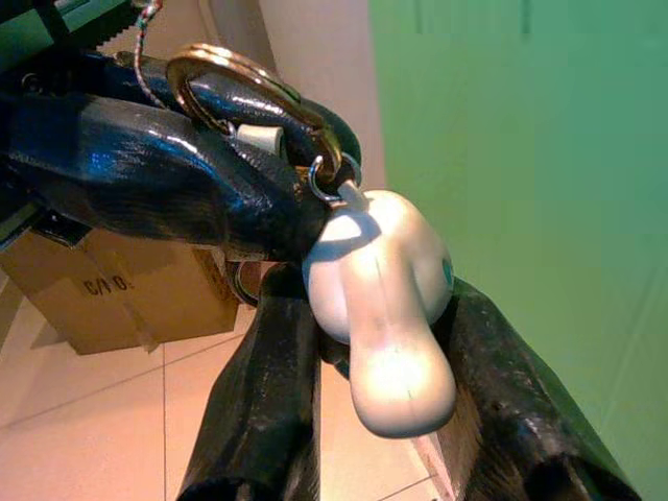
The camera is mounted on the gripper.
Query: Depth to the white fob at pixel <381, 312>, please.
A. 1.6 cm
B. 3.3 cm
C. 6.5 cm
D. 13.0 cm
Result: C.
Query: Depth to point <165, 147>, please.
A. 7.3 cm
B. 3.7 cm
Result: A.
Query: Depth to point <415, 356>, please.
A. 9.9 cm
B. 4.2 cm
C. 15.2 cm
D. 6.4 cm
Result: D.
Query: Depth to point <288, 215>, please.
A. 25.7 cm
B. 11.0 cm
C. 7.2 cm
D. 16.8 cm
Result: C.
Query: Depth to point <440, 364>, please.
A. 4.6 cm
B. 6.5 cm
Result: B.
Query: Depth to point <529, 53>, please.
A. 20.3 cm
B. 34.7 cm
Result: A.
